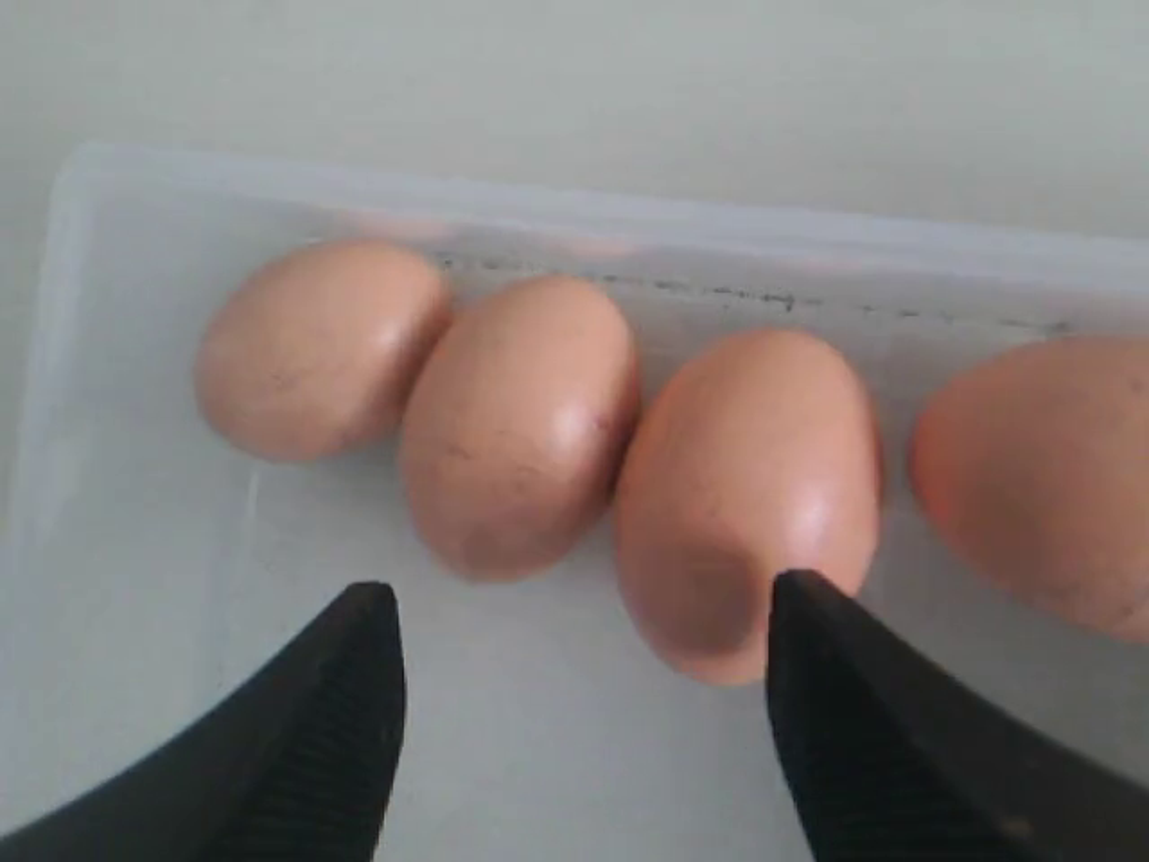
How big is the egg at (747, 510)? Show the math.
True span ≈ 5.6 cm
Edge pixels: (747, 333), (747, 681)
Span in pixels = 681 - 333 = 348 px
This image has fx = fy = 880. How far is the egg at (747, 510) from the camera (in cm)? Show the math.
Distance = focal length · true span / span in pixels = 880 · 5.6 / 348 = 14.2 cm
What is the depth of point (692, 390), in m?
0.142
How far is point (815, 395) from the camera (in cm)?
13.4
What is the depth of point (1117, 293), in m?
0.160
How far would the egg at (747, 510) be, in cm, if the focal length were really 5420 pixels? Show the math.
Distance = focal length · true span / span in pixels = 5420 · 5.6 / 348 = 87.2 cm
